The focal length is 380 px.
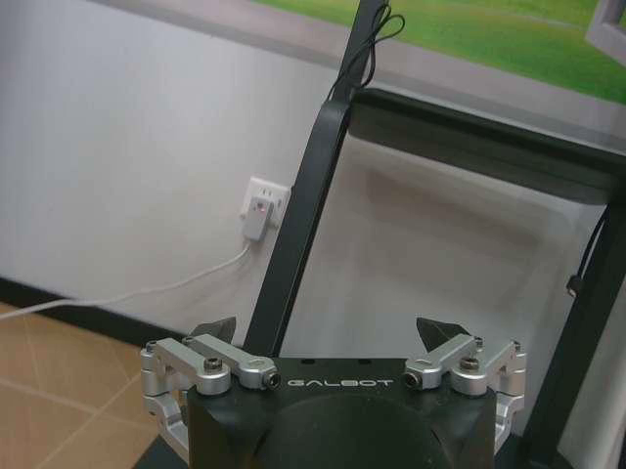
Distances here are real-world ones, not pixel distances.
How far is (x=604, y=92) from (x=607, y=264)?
359mm

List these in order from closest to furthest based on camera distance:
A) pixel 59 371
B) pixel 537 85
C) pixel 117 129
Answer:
pixel 59 371
pixel 537 85
pixel 117 129

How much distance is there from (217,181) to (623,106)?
2.734 ft

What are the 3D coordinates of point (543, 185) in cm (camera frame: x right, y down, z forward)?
(40.9, -9.1, 65.7)

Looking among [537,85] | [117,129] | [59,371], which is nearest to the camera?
[59,371]

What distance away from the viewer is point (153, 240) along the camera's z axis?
0.842 meters

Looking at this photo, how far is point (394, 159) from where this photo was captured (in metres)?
0.791

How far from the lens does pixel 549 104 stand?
759mm

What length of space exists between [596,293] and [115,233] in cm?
94.7

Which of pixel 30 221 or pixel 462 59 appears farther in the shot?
pixel 30 221

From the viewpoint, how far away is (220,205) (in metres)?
0.824

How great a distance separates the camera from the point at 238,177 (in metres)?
0.816

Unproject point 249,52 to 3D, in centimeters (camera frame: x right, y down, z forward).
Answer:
(-11.9, -38.4, 78.8)

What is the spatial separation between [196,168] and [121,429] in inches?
19.93

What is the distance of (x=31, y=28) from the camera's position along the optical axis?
2.664 ft

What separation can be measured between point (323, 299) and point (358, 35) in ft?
1.690

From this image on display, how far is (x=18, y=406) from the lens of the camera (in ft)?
1.930

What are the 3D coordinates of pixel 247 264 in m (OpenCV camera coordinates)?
(-0.129, 0.058, 0.833)

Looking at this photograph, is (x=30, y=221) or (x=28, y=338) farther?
(x=30, y=221)

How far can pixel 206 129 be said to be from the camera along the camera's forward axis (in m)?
0.810

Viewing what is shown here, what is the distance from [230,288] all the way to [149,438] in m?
0.326

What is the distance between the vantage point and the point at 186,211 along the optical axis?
83.1cm
